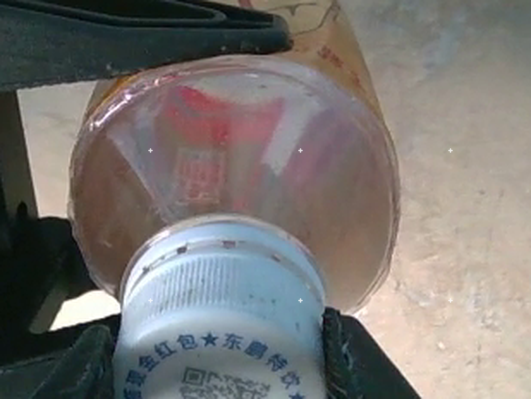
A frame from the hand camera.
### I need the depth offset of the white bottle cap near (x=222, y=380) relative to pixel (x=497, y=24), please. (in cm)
-21.4

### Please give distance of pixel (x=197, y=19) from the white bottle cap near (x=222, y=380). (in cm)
7.4

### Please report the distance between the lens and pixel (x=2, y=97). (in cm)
16.9

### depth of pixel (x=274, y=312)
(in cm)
8.6

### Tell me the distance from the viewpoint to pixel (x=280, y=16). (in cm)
15.1

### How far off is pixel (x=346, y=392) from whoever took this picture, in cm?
8.1

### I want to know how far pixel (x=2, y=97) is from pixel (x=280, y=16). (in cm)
7.5

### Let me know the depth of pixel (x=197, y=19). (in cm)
13.2

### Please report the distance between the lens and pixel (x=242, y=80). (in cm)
11.7

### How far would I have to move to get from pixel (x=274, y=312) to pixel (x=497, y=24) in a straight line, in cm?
25.5

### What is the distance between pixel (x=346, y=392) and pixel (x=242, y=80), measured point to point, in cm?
5.7

